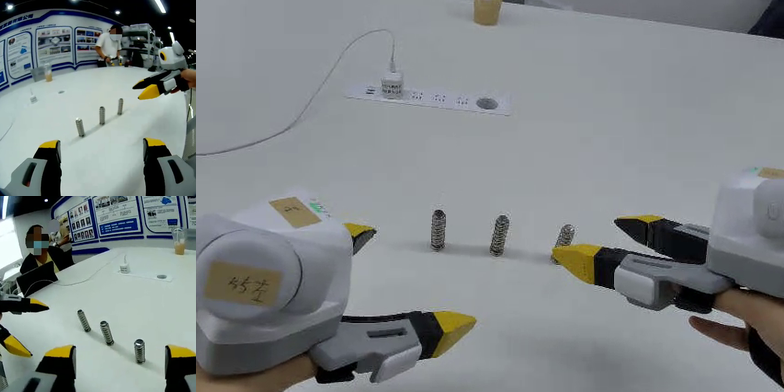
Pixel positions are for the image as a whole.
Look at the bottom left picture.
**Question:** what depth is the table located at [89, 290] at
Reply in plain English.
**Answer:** The table located at [89, 290] lies at roughly 18.9 in from the camera.

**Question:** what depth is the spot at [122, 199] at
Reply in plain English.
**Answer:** The spot at [122, 199] lies at roughly 74.2 in from the camera.

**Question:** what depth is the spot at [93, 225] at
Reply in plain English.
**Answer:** The spot at [93, 225] lies at roughly 109.6 in from the camera.

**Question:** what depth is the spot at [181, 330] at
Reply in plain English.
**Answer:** The spot at [181, 330] lies at roughly 8.2 in from the camera.

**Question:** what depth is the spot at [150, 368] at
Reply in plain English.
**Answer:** The spot at [150, 368] lies at roughly 6.6 in from the camera.

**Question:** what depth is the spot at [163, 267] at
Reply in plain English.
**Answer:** The spot at [163, 267] lies at roughly 20.3 in from the camera.

